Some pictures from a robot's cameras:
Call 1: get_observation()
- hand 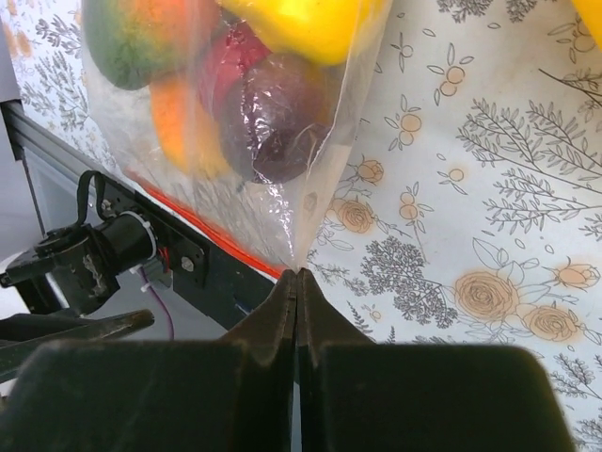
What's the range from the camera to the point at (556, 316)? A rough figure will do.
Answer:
Around 0.23m.
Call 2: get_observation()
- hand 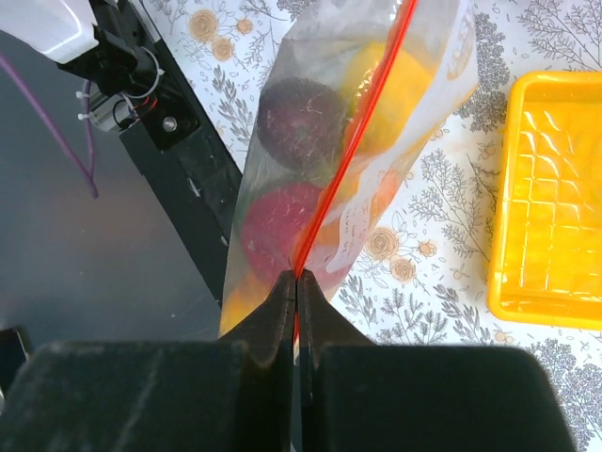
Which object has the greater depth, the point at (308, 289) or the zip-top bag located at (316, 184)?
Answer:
The zip-top bag located at (316, 184).
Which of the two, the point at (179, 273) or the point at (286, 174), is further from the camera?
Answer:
The point at (179, 273).
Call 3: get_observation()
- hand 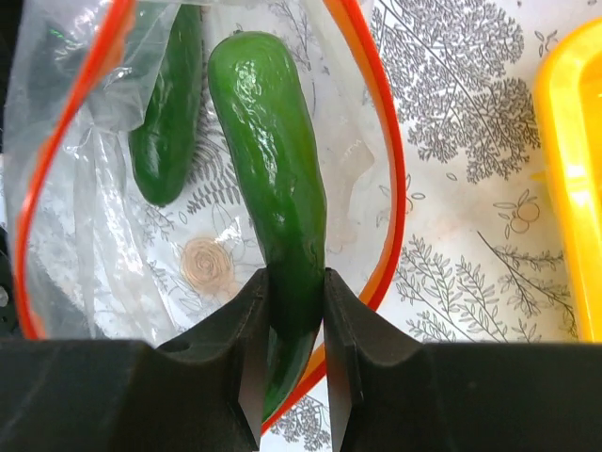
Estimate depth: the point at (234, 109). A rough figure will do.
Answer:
Around 0.11m.
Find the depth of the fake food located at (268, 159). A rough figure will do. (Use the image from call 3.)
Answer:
Around 0.11m.
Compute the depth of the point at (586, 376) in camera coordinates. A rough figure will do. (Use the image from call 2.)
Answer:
Around 0.43m.
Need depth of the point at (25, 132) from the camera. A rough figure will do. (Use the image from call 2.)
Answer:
Around 0.54m.
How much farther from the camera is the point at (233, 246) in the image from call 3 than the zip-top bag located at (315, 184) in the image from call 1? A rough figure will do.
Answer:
0.05m.
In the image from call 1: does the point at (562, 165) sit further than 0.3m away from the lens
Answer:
No.
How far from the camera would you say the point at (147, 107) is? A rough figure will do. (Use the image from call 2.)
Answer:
Around 0.49m.
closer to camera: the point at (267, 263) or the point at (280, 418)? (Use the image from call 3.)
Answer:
The point at (267, 263).
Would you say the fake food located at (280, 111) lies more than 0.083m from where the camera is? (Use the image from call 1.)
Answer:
Yes.
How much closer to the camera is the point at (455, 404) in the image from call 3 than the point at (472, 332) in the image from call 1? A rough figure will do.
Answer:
0.24m.
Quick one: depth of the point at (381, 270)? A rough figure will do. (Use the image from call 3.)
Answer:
Around 0.21m.
